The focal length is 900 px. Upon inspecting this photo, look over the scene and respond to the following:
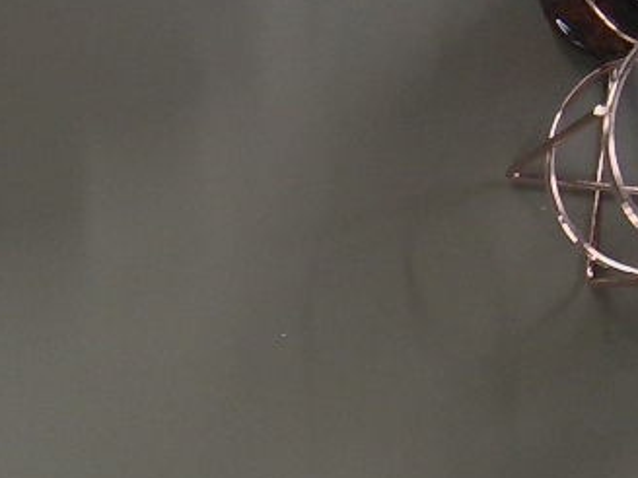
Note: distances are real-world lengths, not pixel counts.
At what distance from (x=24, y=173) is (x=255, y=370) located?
134 mm

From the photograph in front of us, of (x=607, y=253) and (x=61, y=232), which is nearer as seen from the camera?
(x=61, y=232)

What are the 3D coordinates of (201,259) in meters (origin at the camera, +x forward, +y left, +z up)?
(0.398, 0.052, -0.009)

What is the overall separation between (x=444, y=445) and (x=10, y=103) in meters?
0.244

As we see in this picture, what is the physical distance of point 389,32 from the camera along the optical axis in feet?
1.392

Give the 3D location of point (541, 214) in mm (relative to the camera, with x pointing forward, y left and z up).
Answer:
(419, -101, 11)

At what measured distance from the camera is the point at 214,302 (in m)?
0.396

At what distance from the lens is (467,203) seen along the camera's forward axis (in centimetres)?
41.6

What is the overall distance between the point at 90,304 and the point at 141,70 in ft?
0.352

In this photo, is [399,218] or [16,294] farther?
[399,218]

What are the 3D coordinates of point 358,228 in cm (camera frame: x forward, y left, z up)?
(40.8, -1.8, 0.5)

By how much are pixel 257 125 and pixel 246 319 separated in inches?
3.46

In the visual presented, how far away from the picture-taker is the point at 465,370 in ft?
1.326

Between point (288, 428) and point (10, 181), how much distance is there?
163 millimetres

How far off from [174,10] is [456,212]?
157mm

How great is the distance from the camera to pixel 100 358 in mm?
386

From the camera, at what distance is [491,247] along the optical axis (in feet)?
1.358

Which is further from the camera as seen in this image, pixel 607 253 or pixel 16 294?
pixel 607 253

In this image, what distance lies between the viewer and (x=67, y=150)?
0.398 m

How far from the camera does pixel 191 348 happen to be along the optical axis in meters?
0.391

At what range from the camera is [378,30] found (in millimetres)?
424
